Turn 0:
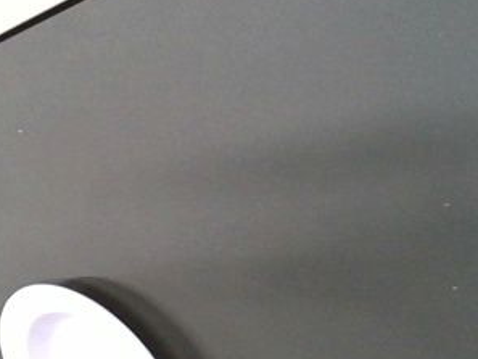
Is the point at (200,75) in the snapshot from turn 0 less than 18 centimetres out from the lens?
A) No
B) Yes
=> A
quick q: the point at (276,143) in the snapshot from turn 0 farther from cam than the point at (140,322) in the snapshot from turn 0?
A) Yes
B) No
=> B
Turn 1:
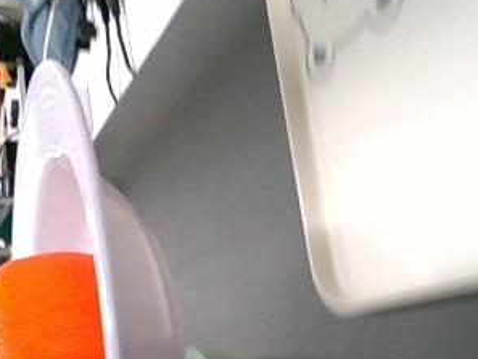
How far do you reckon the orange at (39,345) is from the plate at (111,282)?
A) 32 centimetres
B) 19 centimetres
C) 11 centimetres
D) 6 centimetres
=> D
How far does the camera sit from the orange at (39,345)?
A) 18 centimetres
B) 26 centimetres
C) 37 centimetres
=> A
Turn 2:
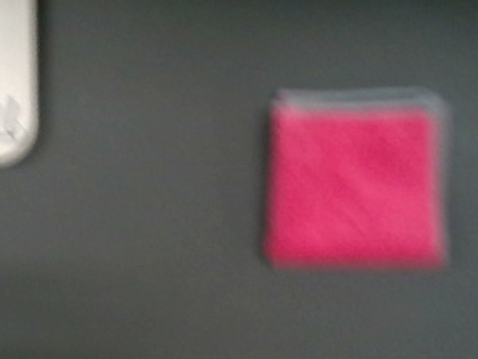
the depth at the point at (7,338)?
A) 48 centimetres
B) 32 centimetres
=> A
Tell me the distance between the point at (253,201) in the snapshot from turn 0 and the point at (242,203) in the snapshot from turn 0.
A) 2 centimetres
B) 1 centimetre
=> B
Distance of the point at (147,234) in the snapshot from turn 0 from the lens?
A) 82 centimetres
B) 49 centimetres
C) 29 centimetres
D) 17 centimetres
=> B
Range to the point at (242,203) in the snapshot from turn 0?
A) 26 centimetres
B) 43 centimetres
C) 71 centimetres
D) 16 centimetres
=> B
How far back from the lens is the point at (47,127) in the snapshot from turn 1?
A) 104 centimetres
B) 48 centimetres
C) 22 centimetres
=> C
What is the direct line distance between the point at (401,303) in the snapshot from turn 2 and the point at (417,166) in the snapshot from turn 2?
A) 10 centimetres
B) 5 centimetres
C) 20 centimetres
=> A
